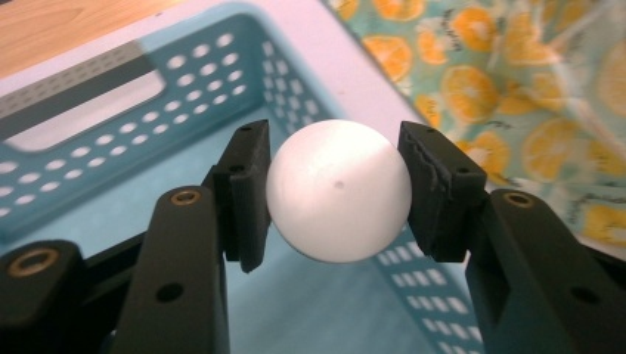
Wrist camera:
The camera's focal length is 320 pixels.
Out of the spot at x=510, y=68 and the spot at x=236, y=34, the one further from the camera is the spot at x=510, y=68.
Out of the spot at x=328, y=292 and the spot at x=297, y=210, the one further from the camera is the spot at x=328, y=292.
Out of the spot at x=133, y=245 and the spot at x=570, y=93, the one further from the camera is the spot at x=570, y=93.
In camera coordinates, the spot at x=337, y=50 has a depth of 27.0 centimeters.
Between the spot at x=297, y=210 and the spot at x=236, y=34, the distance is 14.4 centimeters.
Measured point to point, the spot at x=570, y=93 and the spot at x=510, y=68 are 4.4 centimeters apart.
